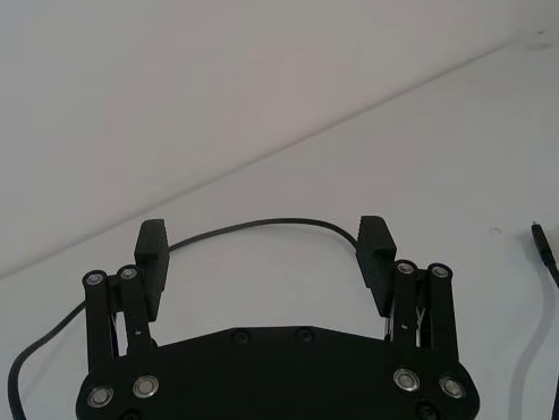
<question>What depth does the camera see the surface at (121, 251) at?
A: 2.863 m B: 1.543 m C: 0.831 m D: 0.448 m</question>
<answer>D</answer>
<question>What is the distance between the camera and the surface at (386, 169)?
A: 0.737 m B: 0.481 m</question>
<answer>B</answer>
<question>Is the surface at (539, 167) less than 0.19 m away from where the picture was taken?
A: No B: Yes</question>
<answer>A</answer>
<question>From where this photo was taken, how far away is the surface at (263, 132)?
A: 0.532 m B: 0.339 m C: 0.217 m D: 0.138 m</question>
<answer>A</answer>
